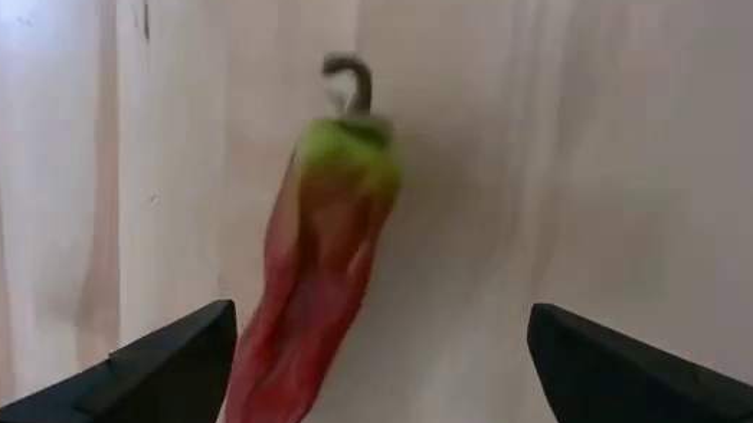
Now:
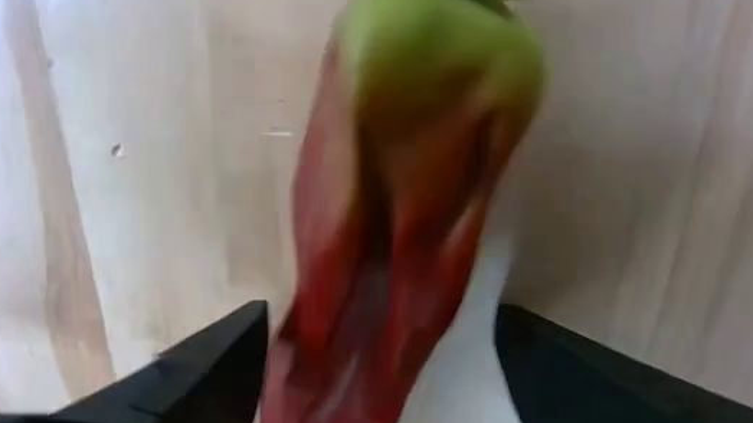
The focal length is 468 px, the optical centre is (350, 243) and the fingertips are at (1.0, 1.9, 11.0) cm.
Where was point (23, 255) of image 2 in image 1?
[69, 267]
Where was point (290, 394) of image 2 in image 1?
[251, 364]
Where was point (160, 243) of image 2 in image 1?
[172, 263]
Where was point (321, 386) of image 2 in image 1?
[270, 361]
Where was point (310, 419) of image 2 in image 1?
[261, 386]
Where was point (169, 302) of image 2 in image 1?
[171, 304]
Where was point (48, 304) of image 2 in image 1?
[81, 302]
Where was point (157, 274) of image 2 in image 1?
[166, 283]
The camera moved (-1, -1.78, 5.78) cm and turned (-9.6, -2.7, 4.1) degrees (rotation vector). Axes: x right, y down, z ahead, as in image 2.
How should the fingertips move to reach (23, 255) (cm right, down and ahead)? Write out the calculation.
Same point in image 1: (69, 267)
Lens distortion: small
Without the rotation = (69, 267) rotated by (9.6, 2.7, -4.1) degrees = (97, 208)
Disparity in x = 97 − 23 = 74 px
Pixels from centre = 97 − 350 = -253 px
Depth = (focal length × move right − pixels from centre × move ahead) ÷ disparity = (468 × (-1) − (-253) × 5.78) ÷ 74 = (-468 − (-1462.34)) ÷ 74 = 994.34 ÷ 74 = 13.4 cm
Right of the camera = (x − centre x) × depth ÷ focal length = (23 − 350) × 13.4 ÷ 468 = -9.4 cm
Down from the camera = (y − centre y) × depth ÷ focal length = (255 − 243) × 13.4 ÷ 468 = 0.3 cm
Offset = (right, down, depth) − fingertips = (-9.4, 0.3, 13.4) − (1.0, 1.9, 11.0) = (-10.4, -1.6, 2.4) cm
Between the fingers? no
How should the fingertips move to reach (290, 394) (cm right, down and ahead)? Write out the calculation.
Same point in image 1: (251, 364)
Lens distortion: small
Without the rotation = (251, 364) rotated by (9.6, 2.7, -4.1) degrees = (282, 288)
Disparity in y = 288 − 394 = -106 px
Pixels from centre = 288 − 243 = 45 px
Depth = (focal length × move down − pixels from centre × move ahead) ÷ disparity = (468 × (-1.78) − 45 × 5.78) ÷ (-106) = (-833.04 − 260.1) ÷ (-106) = -1093.14 ÷ (-106) = 10.3 cm
Right of the camera = (x − centre x) × depth ÷ focal length = (290 − 350) × 10.3 ÷ 468 = -1.3 cm
Down from the camera = (y − centre y) × depth ÷ focal length = (394 − 243) × 10.3 ÷ 468 = 3.3 cm
Offset = (right, down, depth) − fingertips = (-1.3, 3.3, 10.3) − (1.0, 1.9, 11.0) = (-2.3, 1.4, -0.7) cm
Between the fingers? maybe
